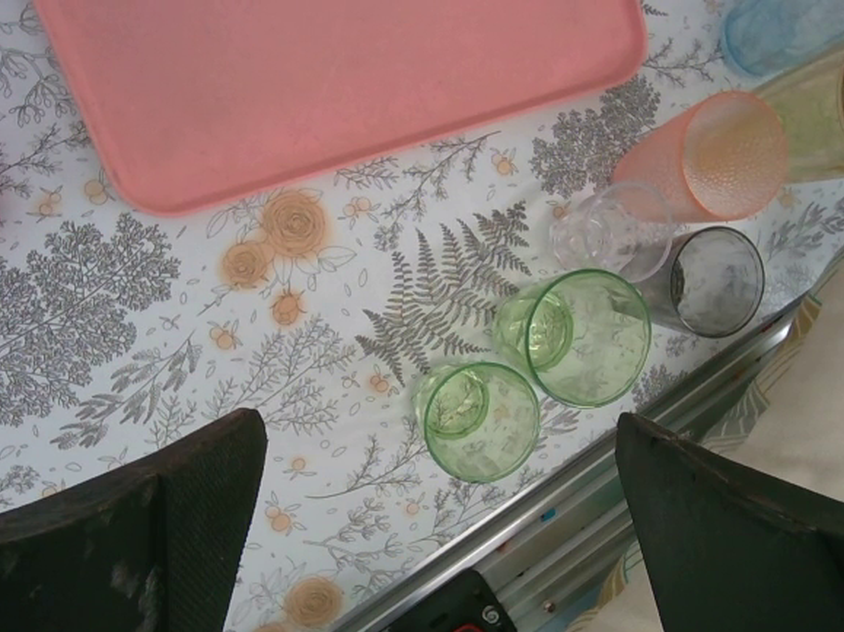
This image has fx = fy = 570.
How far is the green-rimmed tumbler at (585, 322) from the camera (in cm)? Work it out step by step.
Real span ≈ 8.0 cm
Edge pixels: (537, 380), (622, 280)
Span in the image = √((622 − 537)² + (380 − 280)²) = 131 px
Distance from the camera = focal length × real span ÷ span in the image = 570 × 8.0 ÷ 131 = 34.8 cm
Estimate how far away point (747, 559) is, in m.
0.09
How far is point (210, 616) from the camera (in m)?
0.12
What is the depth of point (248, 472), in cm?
13.6
